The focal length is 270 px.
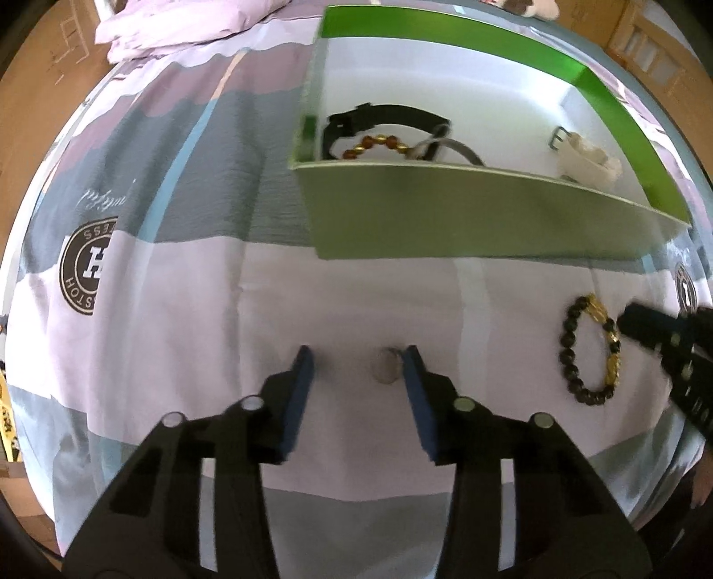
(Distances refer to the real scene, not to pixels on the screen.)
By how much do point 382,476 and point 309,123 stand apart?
0.161 metres

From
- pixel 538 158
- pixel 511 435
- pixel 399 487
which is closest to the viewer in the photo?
pixel 511 435

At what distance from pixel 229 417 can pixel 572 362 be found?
17.5cm

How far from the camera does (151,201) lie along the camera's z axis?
152 millimetres

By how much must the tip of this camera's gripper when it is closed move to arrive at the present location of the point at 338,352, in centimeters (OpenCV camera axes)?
(-0.8, -0.2, -0.3)

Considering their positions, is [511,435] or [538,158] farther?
[538,158]

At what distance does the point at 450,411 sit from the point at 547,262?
0.127 m

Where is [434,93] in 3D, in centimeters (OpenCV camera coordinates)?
(6.8, -16.6, 19.0)

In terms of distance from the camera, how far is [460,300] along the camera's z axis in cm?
13.6

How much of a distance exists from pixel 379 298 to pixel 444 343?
40 millimetres

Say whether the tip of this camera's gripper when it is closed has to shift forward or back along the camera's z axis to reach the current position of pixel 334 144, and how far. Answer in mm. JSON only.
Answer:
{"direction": "forward", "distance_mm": 34}

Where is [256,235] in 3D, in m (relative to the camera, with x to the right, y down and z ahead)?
(-0.056, -0.027, 0.145)

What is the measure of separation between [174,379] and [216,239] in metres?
0.084

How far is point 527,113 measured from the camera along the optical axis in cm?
19.0

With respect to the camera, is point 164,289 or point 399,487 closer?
point 399,487

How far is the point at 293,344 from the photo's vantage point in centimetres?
12.8

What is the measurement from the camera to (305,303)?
0.440 ft

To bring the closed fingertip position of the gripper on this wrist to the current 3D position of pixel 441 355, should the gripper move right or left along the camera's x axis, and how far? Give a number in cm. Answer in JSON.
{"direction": "right", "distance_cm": 4.2}

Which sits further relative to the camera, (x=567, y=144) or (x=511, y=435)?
(x=567, y=144)

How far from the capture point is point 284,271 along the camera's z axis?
139 mm

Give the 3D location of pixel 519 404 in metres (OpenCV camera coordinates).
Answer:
(0.088, 0.065, 0.118)

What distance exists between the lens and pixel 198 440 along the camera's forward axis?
6.4 centimetres

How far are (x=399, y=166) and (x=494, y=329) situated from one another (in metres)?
0.102

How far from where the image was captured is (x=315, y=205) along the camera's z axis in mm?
94

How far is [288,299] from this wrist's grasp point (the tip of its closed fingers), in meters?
0.043

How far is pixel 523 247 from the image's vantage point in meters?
0.131

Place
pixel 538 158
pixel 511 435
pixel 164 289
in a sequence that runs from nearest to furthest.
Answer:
pixel 511 435 < pixel 164 289 < pixel 538 158
